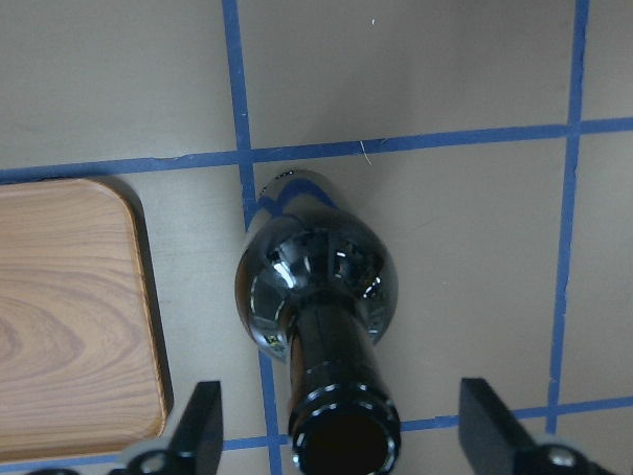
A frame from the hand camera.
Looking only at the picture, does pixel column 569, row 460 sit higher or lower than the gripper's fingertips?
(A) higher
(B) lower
(B)
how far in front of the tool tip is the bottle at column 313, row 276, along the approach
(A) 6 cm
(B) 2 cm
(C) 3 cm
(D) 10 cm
(C)
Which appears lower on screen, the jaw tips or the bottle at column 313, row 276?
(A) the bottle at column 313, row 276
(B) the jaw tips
(B)
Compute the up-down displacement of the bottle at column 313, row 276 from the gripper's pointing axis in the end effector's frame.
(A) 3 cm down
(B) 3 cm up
(B)
